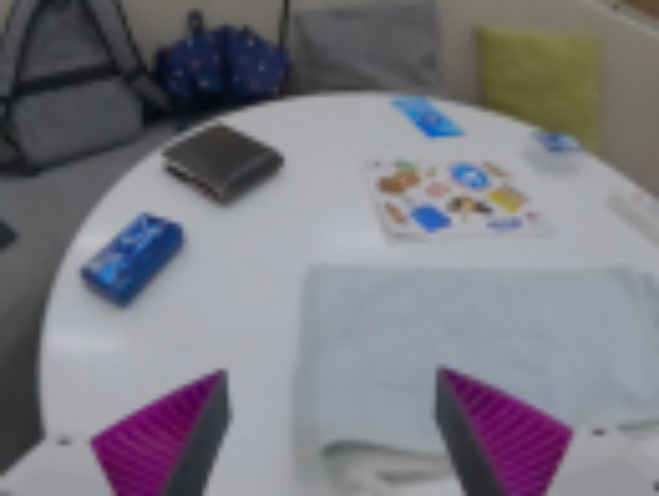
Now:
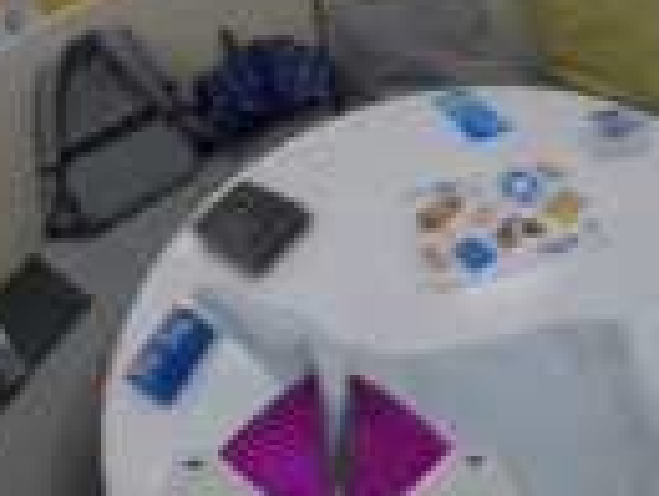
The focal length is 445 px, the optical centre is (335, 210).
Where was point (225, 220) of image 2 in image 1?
[198, 152]
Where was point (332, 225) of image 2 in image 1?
[298, 176]
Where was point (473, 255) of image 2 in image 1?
[429, 218]
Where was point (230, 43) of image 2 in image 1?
[198, 23]
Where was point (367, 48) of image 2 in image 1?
[325, 57]
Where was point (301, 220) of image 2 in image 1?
[275, 162]
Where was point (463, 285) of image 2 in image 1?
[421, 239]
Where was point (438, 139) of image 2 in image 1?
[397, 129]
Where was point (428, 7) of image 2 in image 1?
[389, 33]
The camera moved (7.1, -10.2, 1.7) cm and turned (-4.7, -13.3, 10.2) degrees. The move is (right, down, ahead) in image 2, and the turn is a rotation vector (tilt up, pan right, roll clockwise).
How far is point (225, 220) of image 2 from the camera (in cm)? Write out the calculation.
Match in image 1: (198, 152)
Lens distortion: small
Without the rotation = (198, 152) rotated by (4.7, 13.3, -10.2) degrees = (293, 133)
Disparity in y = 133 - 220 = -87 px
Pixels from centre = 133 - 210 = -77 px
Depth = (focal length · move down - pixels from centre · move ahead) / disparity = (445 · (-10.2) - (-77) · 1.7) / (-87) = (-4539 - (-130.9)) / (-87) = -4408.1 / (-87) = 50.7 cm
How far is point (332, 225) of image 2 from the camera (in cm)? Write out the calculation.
Match in image 1: (298, 176)
Lens distortion: small
Without the rotation = (298, 176) rotated by (4.7, 13.3, -10.2) degrees = (393, 137)
Disparity in y = 137 - 225 = -88 px
Pixels from centre = 137 - 210 = -73 px
Depth = (focal length · move down - pixels from centre · move ahead) / disparity = (445 · (-10.2) - (-73) · 1.7) / (-88) = (-4539 - (-124.1)) / (-88) = -4414.9 / (-88) = 50.2 cm
